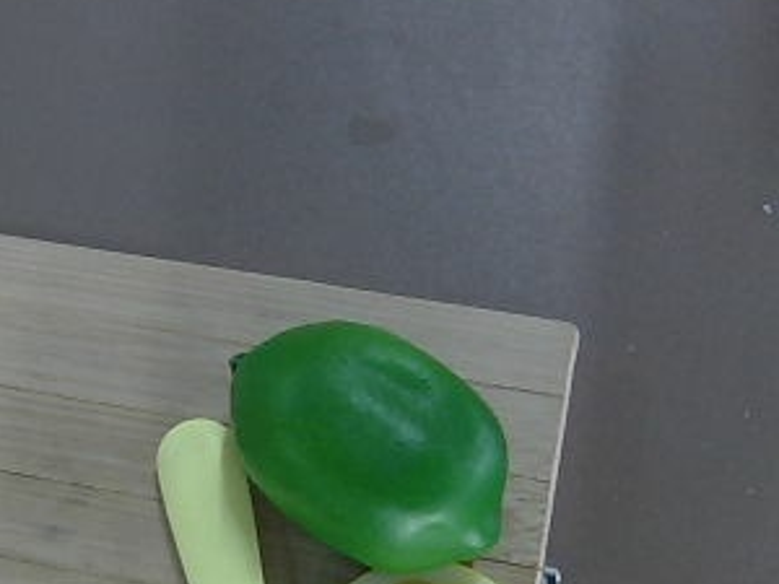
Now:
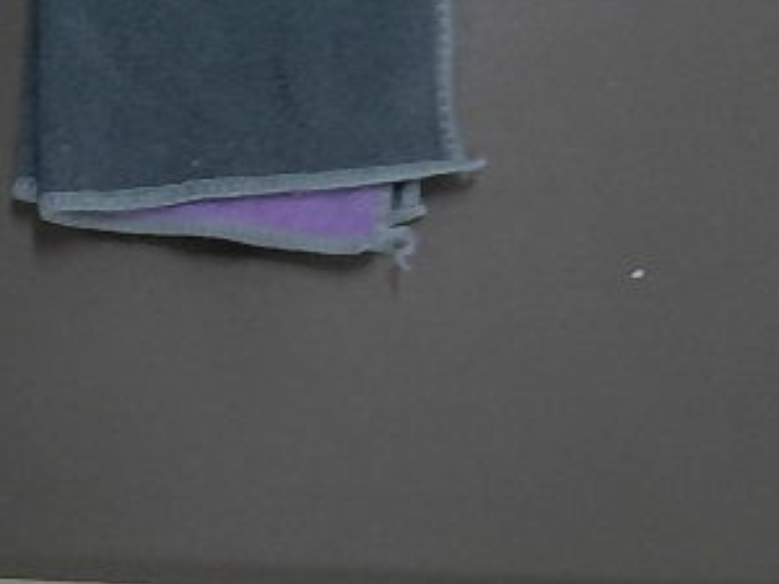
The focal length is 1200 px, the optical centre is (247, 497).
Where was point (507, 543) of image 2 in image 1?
[7, 186]
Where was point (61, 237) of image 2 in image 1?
out of view
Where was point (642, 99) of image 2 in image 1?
out of view
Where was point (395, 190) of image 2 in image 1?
out of view
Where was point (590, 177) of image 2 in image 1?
out of view
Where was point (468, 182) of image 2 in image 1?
out of view
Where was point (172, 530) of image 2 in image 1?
out of view
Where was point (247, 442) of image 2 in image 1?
out of view
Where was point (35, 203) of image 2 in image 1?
out of view
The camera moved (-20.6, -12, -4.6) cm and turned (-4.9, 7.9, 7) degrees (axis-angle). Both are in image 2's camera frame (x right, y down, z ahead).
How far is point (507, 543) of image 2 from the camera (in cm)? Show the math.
Same point in image 1: (7, 186)
Lens distortion: small
Without the rotation = (7, 186) rotated by (4.9, -7.9, -7) degrees = (-225, 103)
Shift in x = -225 - 507 = -732 px
Pixels from centre = -225 - 247 = -472 px
Depth = (focal length · move right - pixels from centre · move ahead) / shift = (1200 · (-20.6) - (-472) · (-4.6)) / (-732) = (-24720 - 2171.2) / (-732) = -26891.2 / (-732) = 36.7 cm
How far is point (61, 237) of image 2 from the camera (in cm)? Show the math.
Same point in image 1: out of view, so can't triangulate
Estimated depth ≈ 36.6 cm
